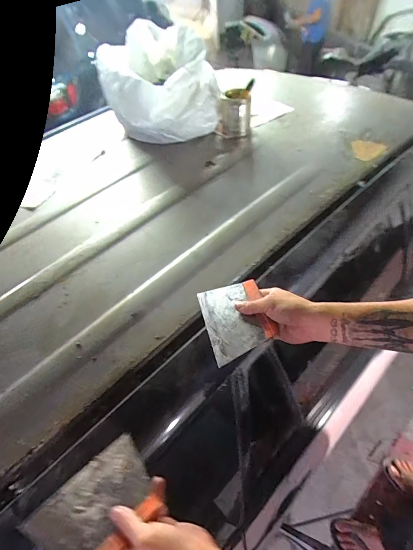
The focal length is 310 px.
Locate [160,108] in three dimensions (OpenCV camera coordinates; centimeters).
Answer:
(-12.3, -44.5, 81.8)

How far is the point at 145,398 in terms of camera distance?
21.23 inches

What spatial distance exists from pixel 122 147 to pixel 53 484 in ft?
3.124

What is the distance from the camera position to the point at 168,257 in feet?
2.309

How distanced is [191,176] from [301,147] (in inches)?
14.18

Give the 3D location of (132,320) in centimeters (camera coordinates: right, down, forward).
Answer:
(-14.6, 8.9, 60.1)

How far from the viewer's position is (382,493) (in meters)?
1.028

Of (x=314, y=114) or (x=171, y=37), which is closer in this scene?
(x=171, y=37)

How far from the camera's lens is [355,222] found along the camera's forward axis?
30.90 inches

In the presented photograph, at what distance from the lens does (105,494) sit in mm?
394

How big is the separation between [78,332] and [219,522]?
87.2 centimetres

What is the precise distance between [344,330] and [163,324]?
330 mm

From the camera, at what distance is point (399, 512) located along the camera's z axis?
0.954 m

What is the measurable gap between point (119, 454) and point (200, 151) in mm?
817

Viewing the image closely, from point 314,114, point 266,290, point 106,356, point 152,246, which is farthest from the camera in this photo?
point 314,114

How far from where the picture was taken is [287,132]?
98.5 centimetres

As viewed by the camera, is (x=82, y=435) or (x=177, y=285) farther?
(x=177, y=285)

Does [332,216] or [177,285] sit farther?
[332,216]

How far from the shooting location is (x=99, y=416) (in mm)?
514

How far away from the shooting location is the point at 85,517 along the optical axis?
1.233 ft

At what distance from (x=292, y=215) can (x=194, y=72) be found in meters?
0.484

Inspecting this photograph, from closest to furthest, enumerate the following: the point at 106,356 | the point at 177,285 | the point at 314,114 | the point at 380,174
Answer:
1. the point at 106,356
2. the point at 177,285
3. the point at 380,174
4. the point at 314,114

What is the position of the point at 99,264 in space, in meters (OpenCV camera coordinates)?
(-0.236, -0.023, 0.676)
